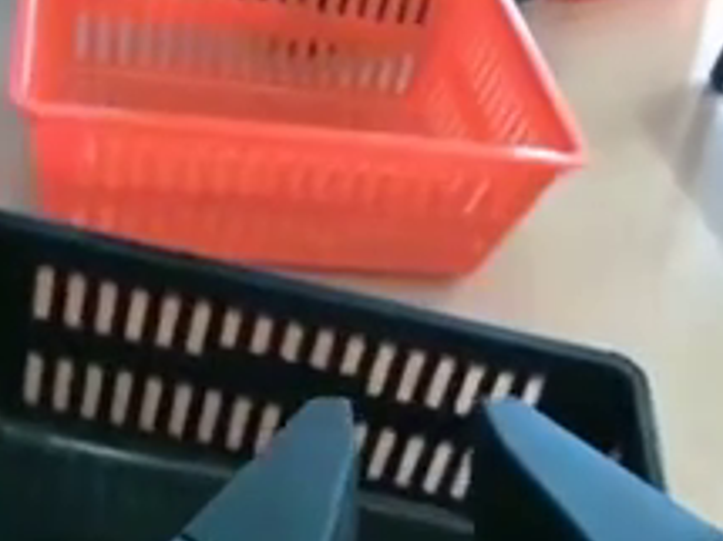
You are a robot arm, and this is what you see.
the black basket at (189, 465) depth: 0.268 m.
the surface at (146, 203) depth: 0.298 m.
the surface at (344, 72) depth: 0.402 m.
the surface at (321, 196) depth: 0.305 m.
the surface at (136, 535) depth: 0.251 m.
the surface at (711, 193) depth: 0.423 m.
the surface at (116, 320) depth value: 0.249 m.
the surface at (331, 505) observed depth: 0.080 m.
